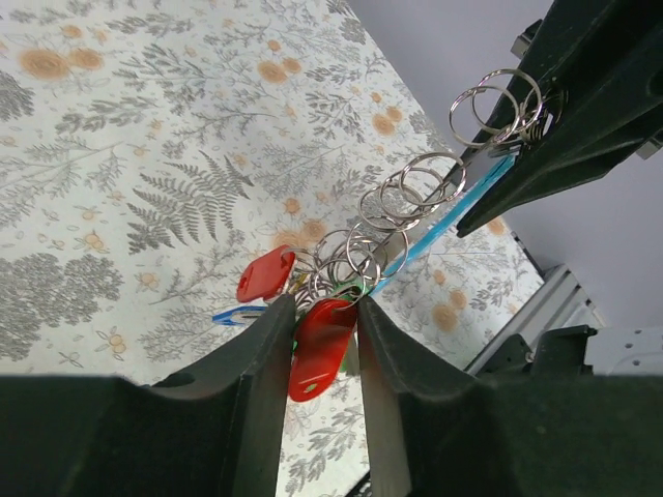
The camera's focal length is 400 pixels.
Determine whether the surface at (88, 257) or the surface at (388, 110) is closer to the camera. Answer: It looks like the surface at (88, 257) is nearer.
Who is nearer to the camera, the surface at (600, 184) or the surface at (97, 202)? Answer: The surface at (97, 202) is closest.
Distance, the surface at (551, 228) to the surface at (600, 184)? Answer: 4.2 inches or so.
